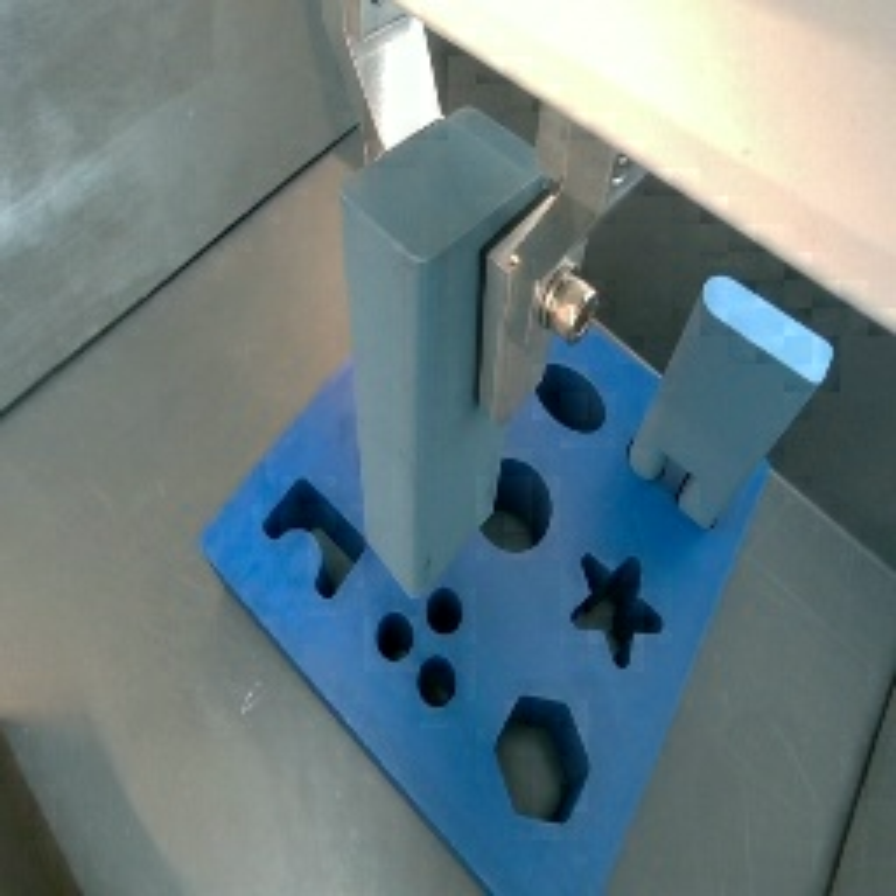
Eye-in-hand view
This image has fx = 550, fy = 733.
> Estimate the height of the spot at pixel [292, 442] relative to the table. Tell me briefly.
Its height is 5.0 centimetres.
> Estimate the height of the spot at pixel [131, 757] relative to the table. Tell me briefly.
Its height is 0.0 centimetres.
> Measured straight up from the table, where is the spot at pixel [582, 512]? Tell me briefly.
It's 5.0 centimetres up.
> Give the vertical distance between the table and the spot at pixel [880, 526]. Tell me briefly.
It's 1.5 centimetres up.
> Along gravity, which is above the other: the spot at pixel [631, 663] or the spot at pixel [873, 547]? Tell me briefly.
It's the spot at pixel [631, 663].
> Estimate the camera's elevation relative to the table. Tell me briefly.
The camera is at 31.7 centimetres.
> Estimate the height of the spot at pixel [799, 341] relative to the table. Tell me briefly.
Its height is 15.0 centimetres.
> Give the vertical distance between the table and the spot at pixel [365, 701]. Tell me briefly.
Its height is 5.1 centimetres.
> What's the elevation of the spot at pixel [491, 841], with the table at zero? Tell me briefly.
Its height is 5.0 centimetres.
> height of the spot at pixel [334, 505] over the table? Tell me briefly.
It's 5.0 centimetres up.
